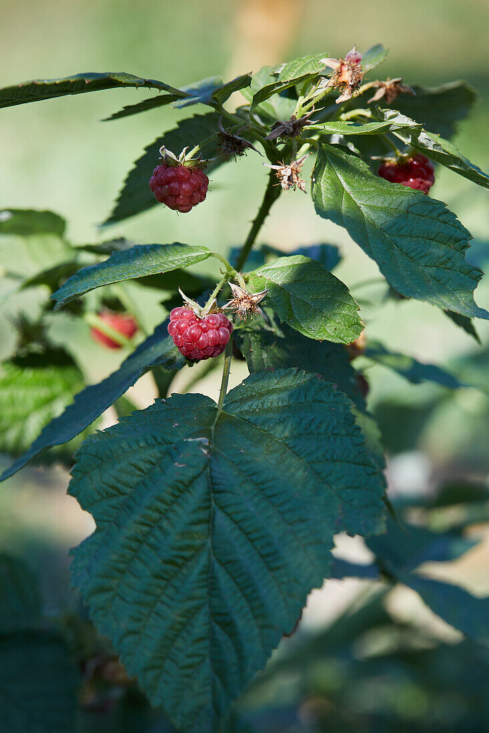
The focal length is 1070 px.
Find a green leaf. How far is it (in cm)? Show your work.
Location: (129, 268)
Opposite edges: (51, 296), (206, 248)
Apparent size = sqrt((206 - 51)^2 + (296 - 248)^2) = 162 px
True size: about 4.7 cm
Distance from the camera = focal length * true size / apparent size = 1070 * 4.7 / 162 = 31.0 cm
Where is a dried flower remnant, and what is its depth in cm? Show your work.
Location: (345, 74)
Opposite edges: (339, 103), (353, 46)
Apparent size = sqrt((353 - 339)^2 + (103 - 46)^2) = 59 px
True size: about 1.7 cm
Distance from the camera = focal length * true size / apparent size = 1070 * 1.7 / 59 = 30.8 cm
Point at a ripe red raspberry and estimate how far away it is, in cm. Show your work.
Location: (199, 334)
Opposite edges: (168, 326), (228, 340)
Apparent size = sqrt((228 - 168)^2 + (340 - 326)^2) = 62 px
True size: about 1.8 cm
Distance from the camera = focal length * true size / apparent size = 1070 * 1.8 / 62 = 31.1 cm
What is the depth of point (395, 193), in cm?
30.8
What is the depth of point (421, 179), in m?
0.338
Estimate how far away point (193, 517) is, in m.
0.288
